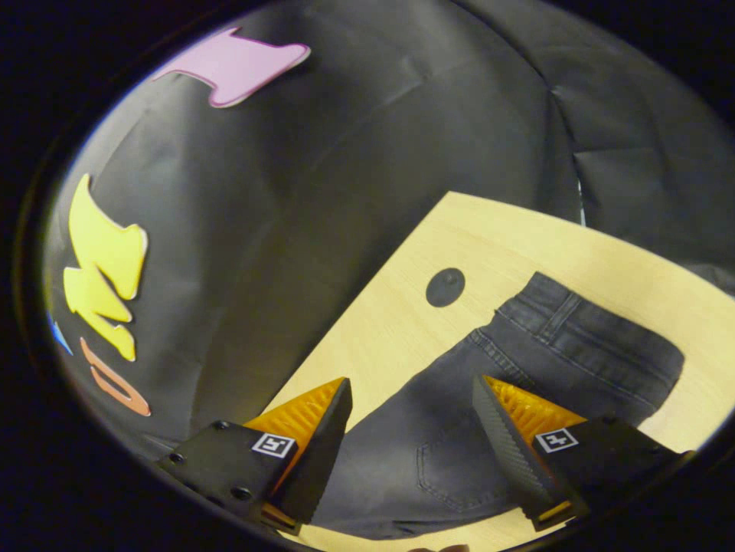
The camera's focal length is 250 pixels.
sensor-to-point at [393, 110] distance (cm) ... 30.9
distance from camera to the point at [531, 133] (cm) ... 33.2
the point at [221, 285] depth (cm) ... 33.5
